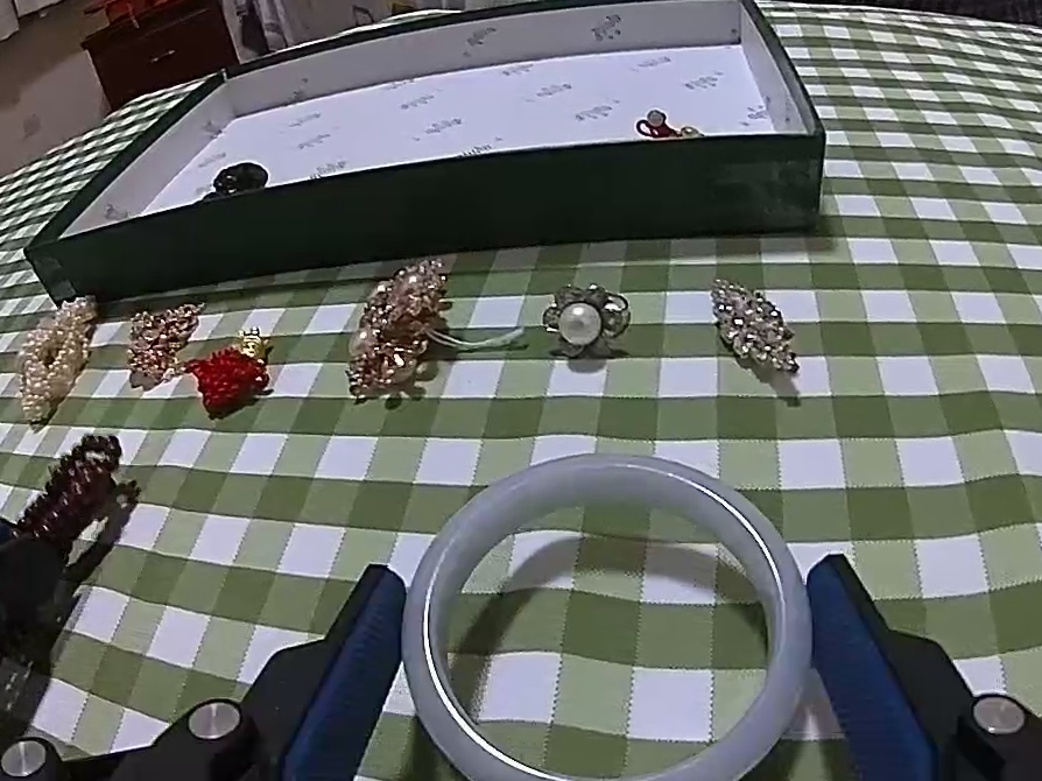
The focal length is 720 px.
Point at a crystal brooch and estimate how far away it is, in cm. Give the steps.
Position in the image: (754, 323)
Edge pixels: (718, 335), (786, 321)
Span in pixels = √((786 − 718)² + (335 − 321)²) = 69 px
Physical span ≈ 1.9 cm
Depth = focal length × physical span ÷ span in pixels = 720 × 1.9 ÷ 69 = 19.8 cm
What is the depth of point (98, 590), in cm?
15.1
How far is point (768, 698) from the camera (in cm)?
10.2
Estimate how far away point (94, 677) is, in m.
0.132
